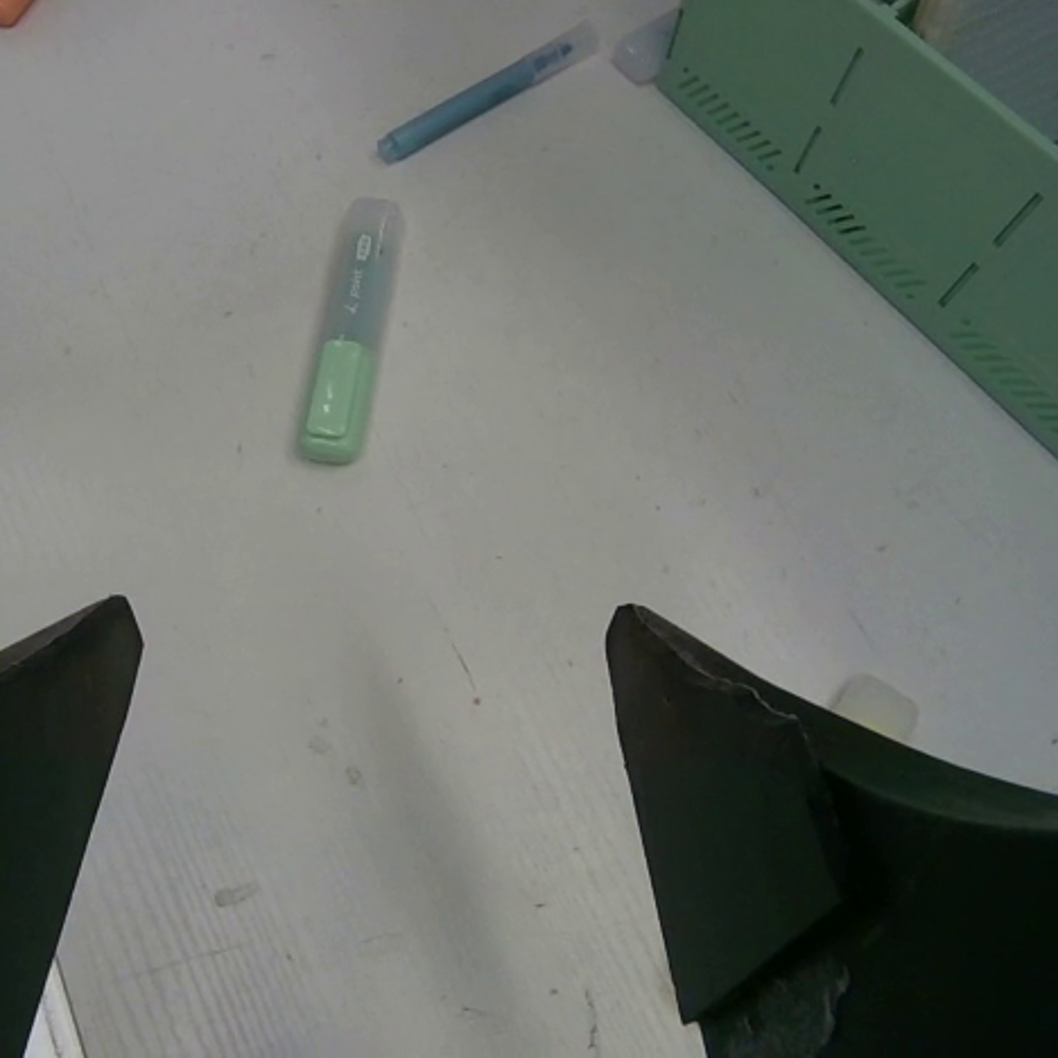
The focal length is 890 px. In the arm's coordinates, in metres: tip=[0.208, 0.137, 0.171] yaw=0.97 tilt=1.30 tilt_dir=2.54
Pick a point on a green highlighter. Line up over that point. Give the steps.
Green highlighter: pixel (340, 335)
Going straight down, the gripper lands at: (382, 770)
Error right in the picture: about -0.020 m
Error up in the picture: about 0.162 m
Picture right, in the arm's axes = (cos(yaw), sin(yaw)) = (cos(0.97), sin(0.97)) = (0.565, 0.825)
Picture up, in the arm's axes = (-sin(yaw), cos(yaw)) = (-0.825, 0.565)
Move = error right * picture right + error up * picture up = -0.020 * (0.565, 0.825) + 0.162 * (-0.825, 0.565) = (-0.145, 0.075) m
New position = tip + move = (0.208, 0.137) + (-0.145, 0.075) = (0.063, 0.212) m
Length of the move = sqrt((-0.145)^2 + 0.075^2) = 0.163 m
Lined up already (within 0.02 m)? 0.163 >= 0.02, so no
